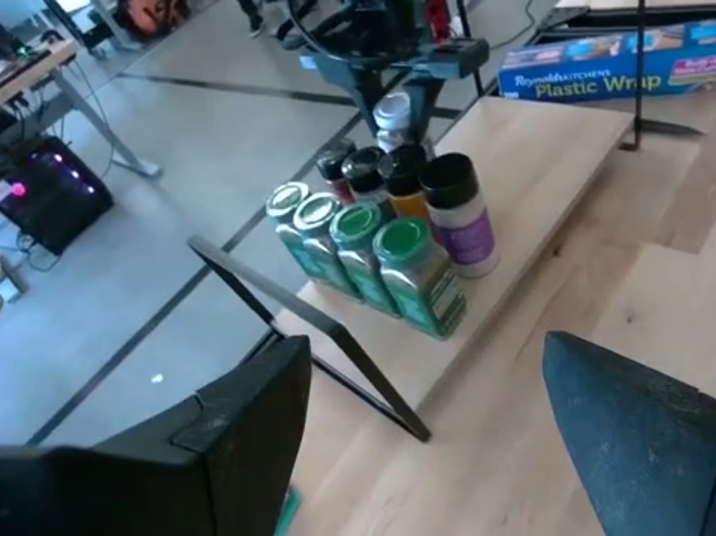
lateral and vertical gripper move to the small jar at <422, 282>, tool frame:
Right: 23 mm, down: 75 mm.
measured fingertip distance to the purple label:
313 mm.
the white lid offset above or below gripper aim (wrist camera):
Up: 42 mm.
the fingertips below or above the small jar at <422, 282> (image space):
Below.
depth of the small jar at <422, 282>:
362 mm.
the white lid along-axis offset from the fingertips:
407 mm.
